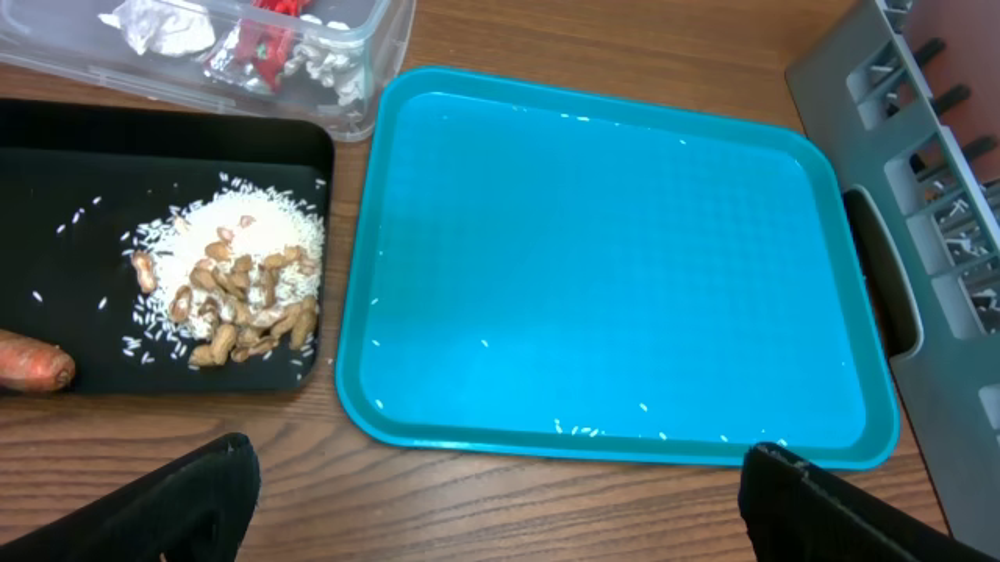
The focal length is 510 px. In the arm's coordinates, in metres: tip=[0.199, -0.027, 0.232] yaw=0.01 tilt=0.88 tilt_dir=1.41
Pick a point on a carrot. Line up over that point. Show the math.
Carrot: at (36, 364)
Where the gripper would land: (418, 487)
Error right in the picture: about -0.207 m
Error up in the picture: about 0.057 m
Picture right, in the arm's axes = (cos(yaw), sin(yaw)) = (cos(0.01), sin(0.01)) = (1.000, 0.010)
Picture up, in the arm's axes = (-sin(yaw), cos(yaw)) = (-0.010, 1.000)
Move = error right * picture right + error up * picture up = -0.207 * (1.000, 0.010) + 0.057 * (-0.010, 1.000) = (-0.208, 0.055) m
Target = tip + move = (0.199, -0.027) + (-0.208, 0.055) = (-0.009, 0.028) m
Distance to move = sqrt((-0.208)^2 + 0.055^2) = 0.215 m
Lined up before the move (within 0.02 m)? 0.215 >= 0.02, so no
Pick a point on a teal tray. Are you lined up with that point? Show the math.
Teal tray: at (610, 313)
Where the gripper would land: (418, 487)
Error right in the picture: about 0.134 m
Error up in the picture: about 0.124 m
Picture right, in the arm's axes = (cos(yaw), sin(yaw)) = (cos(0.01), sin(0.01)) = (1.000, 0.010)
Picture up, in the arm's axes = (-sin(yaw), cos(yaw)) = (-0.010, 1.000)
Move = error right * picture right + error up * picture up = 0.134 * (1.000, 0.010) + 0.124 * (-0.010, 1.000) = (0.133, 0.125) m
Target = tip + move = (0.199, -0.027) + (0.133, 0.125) = (0.332, 0.098) m
Distance to move = sqrt(0.133^2 + 0.125^2) = 0.183 m
Lined up (within 0.02 m)? 0.183 >= 0.02, so no
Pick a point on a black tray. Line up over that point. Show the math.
Black tray: at (141, 158)
Where the gripper would land: (418, 487)
Error right in the picture: about -0.209 m
Error up in the picture: about 0.211 m
Picture right, in the arm's axes = (cos(yaw), sin(yaw)) = (cos(0.01), sin(0.01)) = (1.000, 0.010)
Picture up, in the arm's axes = (-sin(yaw), cos(yaw)) = (-0.010, 1.000)
Move = error right * picture right + error up * picture up = -0.209 * (1.000, 0.010) + 0.211 * (-0.010, 1.000) = (-0.211, 0.209) m
Target = tip + move = (0.199, -0.027) + (-0.211, 0.209) = (-0.012, 0.182) m
Distance to move = sqrt((-0.211)^2 + 0.209^2) = 0.297 m
Lined up before the move (within 0.02 m)? 0.297 >= 0.02, so no
